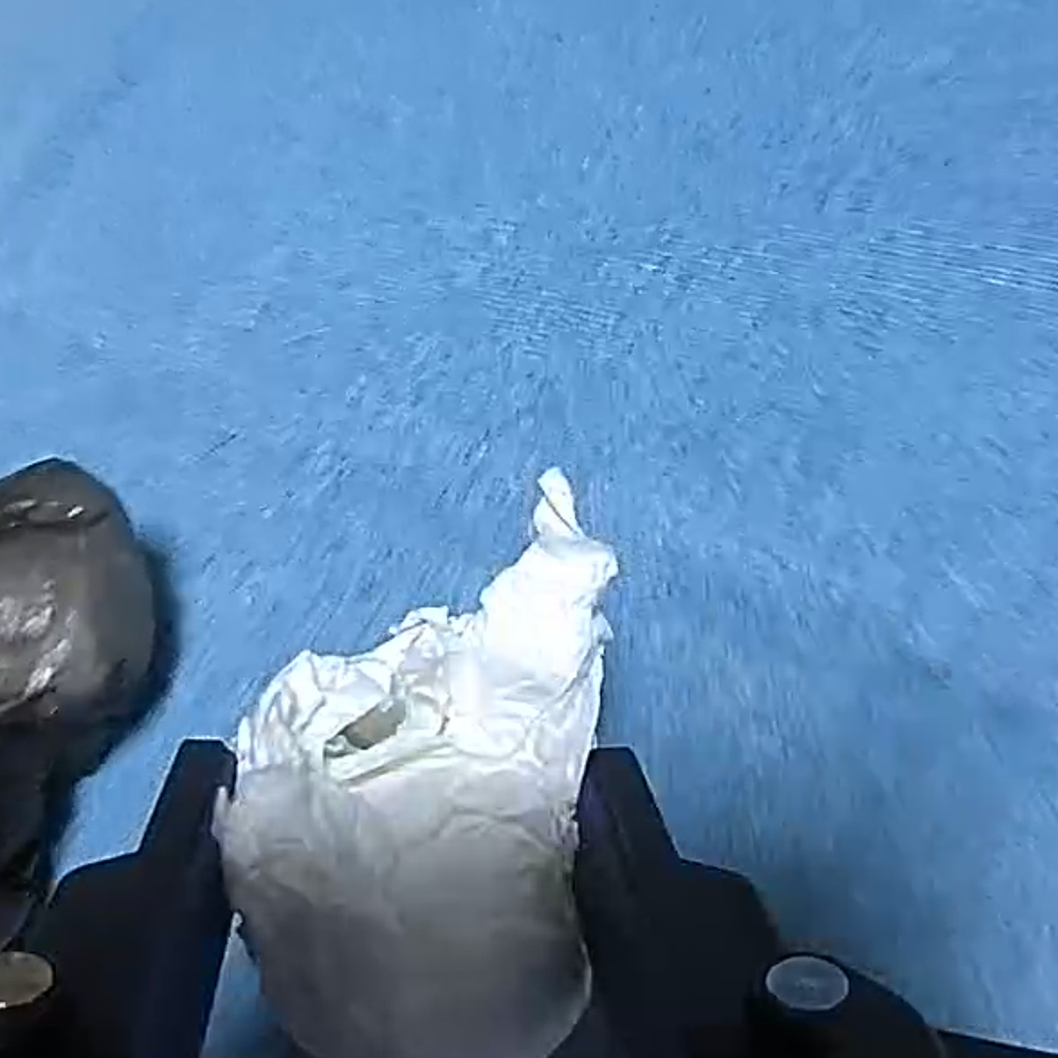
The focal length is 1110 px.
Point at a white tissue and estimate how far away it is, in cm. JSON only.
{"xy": [399, 822], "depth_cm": 10.1}
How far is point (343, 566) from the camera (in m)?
0.200
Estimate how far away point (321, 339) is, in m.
0.233
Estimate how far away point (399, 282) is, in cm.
23.2
